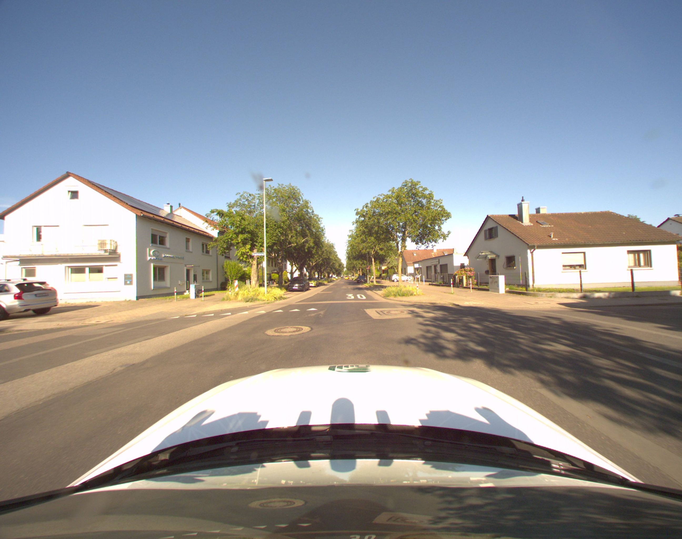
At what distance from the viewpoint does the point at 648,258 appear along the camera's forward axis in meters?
17.6

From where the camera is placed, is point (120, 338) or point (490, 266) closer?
point (120, 338)

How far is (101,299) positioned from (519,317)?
2449 centimetres

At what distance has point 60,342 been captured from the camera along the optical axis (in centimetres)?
685

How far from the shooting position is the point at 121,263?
17897 millimetres

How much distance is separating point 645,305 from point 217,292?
1204 inches

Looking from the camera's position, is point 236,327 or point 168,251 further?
point 168,251

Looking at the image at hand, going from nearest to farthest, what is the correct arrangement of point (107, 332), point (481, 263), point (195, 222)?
1. point (107, 332)
2. point (481, 263)
3. point (195, 222)

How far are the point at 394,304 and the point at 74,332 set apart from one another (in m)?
12.2

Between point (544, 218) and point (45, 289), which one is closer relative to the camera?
point (45, 289)

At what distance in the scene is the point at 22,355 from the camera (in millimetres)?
5742

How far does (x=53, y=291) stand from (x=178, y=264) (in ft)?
33.4

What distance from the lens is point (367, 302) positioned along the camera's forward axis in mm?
13813

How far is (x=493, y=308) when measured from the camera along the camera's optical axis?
1060 centimetres

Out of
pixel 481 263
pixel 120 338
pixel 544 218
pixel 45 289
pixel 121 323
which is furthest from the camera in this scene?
pixel 481 263

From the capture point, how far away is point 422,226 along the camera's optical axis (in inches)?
720

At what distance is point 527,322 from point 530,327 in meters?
0.62

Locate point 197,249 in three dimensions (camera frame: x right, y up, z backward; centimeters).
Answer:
(-1528, 186, -2638)

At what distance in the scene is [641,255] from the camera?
58.3 ft

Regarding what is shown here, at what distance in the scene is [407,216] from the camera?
1662 centimetres

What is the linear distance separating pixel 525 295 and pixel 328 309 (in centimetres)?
1059

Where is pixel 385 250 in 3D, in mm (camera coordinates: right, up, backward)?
(5665, 2429, -36779)

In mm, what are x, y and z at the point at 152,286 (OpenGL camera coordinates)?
(-14795, -1404, -19542)
